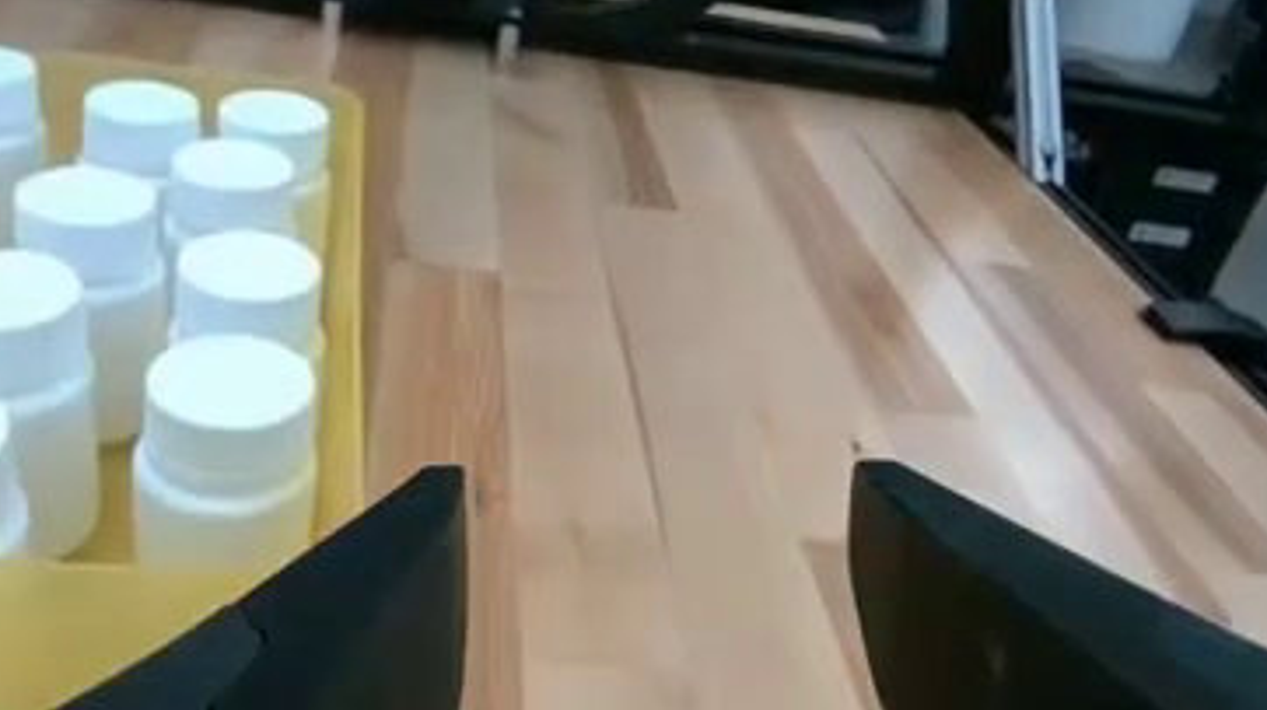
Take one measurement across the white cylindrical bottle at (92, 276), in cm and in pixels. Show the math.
Real size ≈ 7.8 cm
Opposite edges: (80, 165), (111, 443)
Size in pixels = √((111 - 80)² + (443 - 165)²) = 280 px
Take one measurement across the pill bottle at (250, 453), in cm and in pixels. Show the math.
Real size ≈ 3.6 cm
Opposite edges: (142, 447), (313, 458)
Size in pixels = √((313 - 142)² + (458 - 447)²) = 171 px
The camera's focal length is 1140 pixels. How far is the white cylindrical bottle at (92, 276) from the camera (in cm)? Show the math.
Depth = focal length · real size / size in pixels = 1140 · 7.8 / 280 = 31.8 cm
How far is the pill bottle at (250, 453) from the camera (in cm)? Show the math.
Depth = focal length · real size / size in pixels = 1140 · 3.6 / 171 = 24.0 cm
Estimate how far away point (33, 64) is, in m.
0.37
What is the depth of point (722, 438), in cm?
38.1
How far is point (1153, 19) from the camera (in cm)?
298.3
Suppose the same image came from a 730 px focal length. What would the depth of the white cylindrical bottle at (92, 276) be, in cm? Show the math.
Depth = focal length · real size / size in pixels = 730 · 7.8 / 280 = 20.3 cm
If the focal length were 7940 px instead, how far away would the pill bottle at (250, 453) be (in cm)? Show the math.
Depth = focal length · real size / size in pixels = 7940 · 3.6 / 171 = 167.2 cm
